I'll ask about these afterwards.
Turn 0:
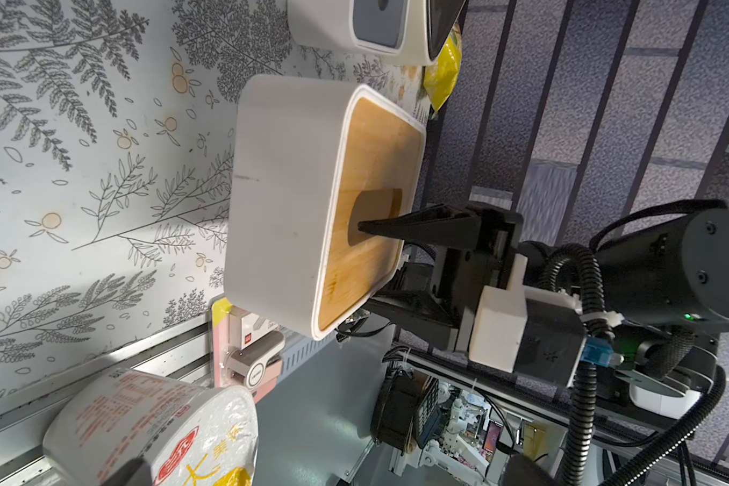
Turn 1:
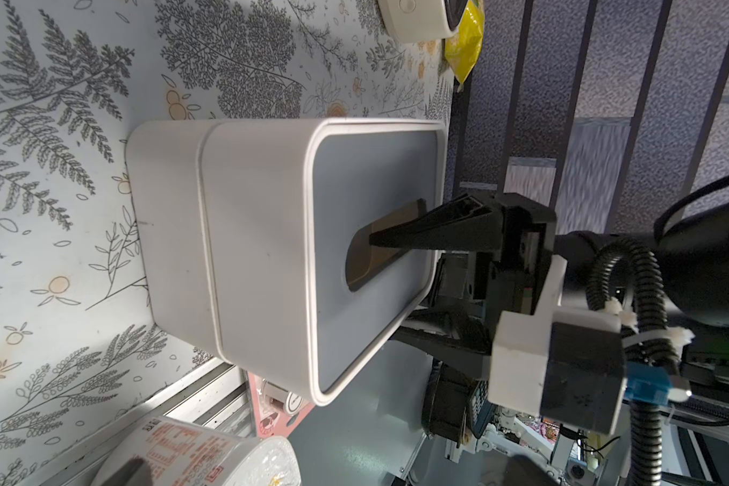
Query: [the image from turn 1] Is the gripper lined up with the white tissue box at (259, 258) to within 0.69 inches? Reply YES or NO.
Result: NO
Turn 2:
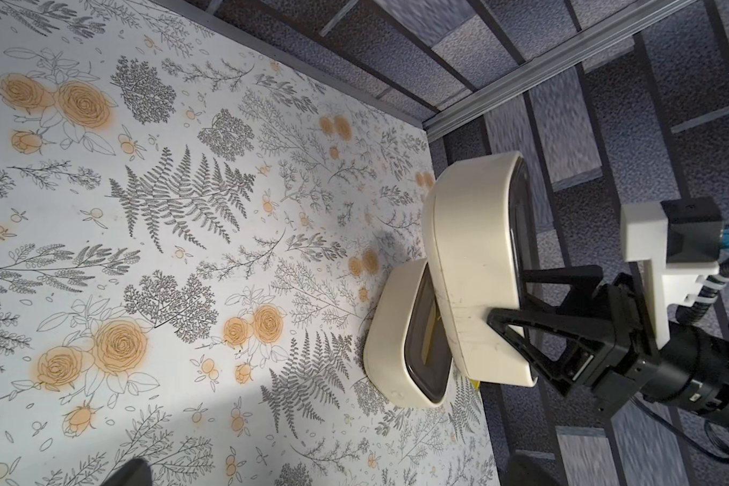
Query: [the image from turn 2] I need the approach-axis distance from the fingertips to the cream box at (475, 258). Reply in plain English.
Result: Along where the gripper points, the separation between its tips and the cream box at (475, 258) is 7.9 inches.
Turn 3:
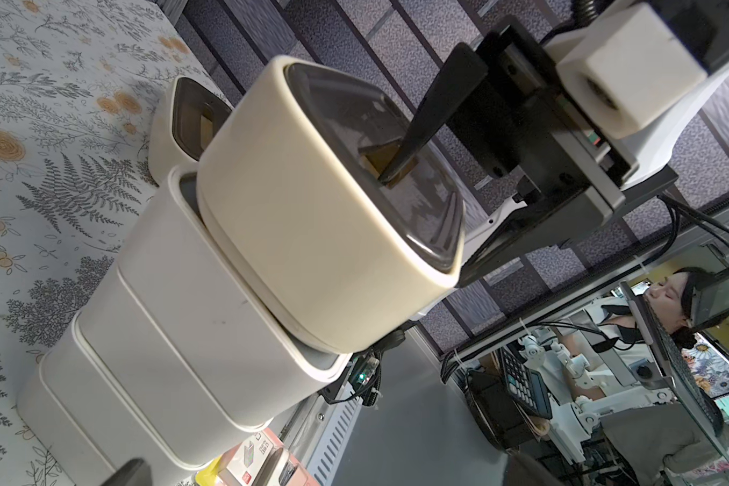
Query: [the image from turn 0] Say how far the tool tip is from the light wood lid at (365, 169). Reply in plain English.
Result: The gap from the gripper tips to the light wood lid at (365, 169) is around 5.9 inches.
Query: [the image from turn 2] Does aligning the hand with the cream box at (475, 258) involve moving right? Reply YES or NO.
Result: YES
